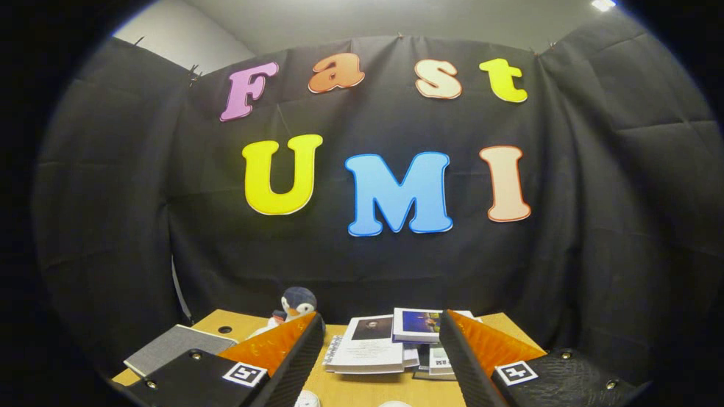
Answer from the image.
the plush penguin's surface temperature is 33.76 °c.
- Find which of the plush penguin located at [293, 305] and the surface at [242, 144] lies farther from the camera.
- the surface at [242, 144]
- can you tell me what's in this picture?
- a fisheye view of a wooden desk with books and a plush penguin on it, a gripper with orange fingers in front, and colorful letters spelling "fast umi" on a black curtain behind.
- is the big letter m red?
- no, it's blue.
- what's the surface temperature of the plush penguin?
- the plush penguin's surface temperature is 33.76 °c.
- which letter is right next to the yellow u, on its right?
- the blue m is just to the right of the yellow u.
